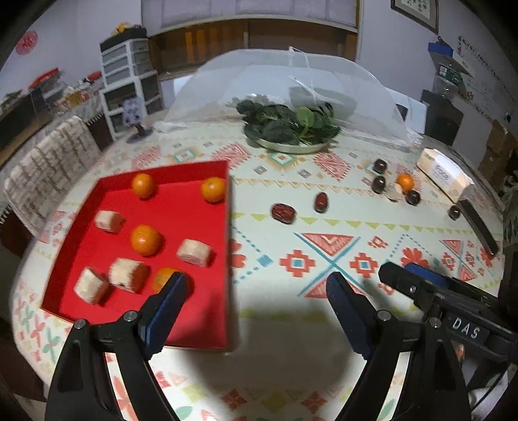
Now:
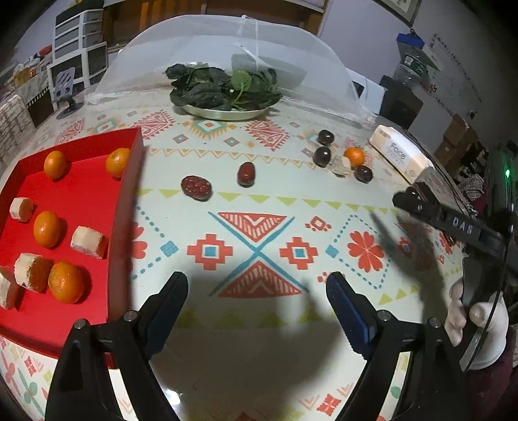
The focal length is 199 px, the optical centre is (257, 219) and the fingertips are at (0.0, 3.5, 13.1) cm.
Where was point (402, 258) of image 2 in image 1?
[445, 271]
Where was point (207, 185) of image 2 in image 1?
[293, 211]
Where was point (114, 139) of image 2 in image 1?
[204, 168]
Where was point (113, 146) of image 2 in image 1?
[203, 174]
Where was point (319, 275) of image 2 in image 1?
[379, 282]
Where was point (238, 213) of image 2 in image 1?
[317, 234]
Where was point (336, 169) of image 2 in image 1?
[390, 195]
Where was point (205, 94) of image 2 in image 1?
[278, 131]
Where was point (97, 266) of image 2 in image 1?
[202, 273]
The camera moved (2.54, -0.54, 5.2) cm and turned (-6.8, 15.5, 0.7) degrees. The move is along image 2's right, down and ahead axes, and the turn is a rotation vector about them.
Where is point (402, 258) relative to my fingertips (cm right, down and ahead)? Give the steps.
Same point in image 1: (445, 271)
Lens distortion: too large to triangulate
Depth ~ 20.4 cm
Right of the camera ~ 18.8 cm
Down from the camera ~ 5.1 cm
Offset = (right, down, depth) - fingertips = (18.8, 5.1, 20.4) - (0.0, 3.5, 13.1) = (18.8, 1.6, 7.3) cm
If I closed now, would that point be between the fingertips? no
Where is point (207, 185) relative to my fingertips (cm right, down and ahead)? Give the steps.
Same point in image 1: (293, 211)
Lens distortion: small
Corrected for the turn = (293, 211) rotated by (6.8, -15.5, -0.7) degrees = (239, 187)
Disparity in x = 239 - 207 = 32 px
Pixels from centre = 239 - 257 = -18 px
Depth = (focal length * move right - pixels from centre * move ahead) / disparity = (199 * 2.54 - (-18) * 5.2) / 32 = (505.46 - (-93.6)) / 32 = 599.06 / 32 = 18.7 cm
Right of the camera ~ -4.9 cm
Down from the camera ~ -3.3 cm
Offset = (right, down, depth) - fingertips = (-4.9, -3.3, 18.7) - (0.0, 3.5, 13.1) = (-4.9, -6.8, 5.6) cm
If I closed now, would that point be between the fingertips? no
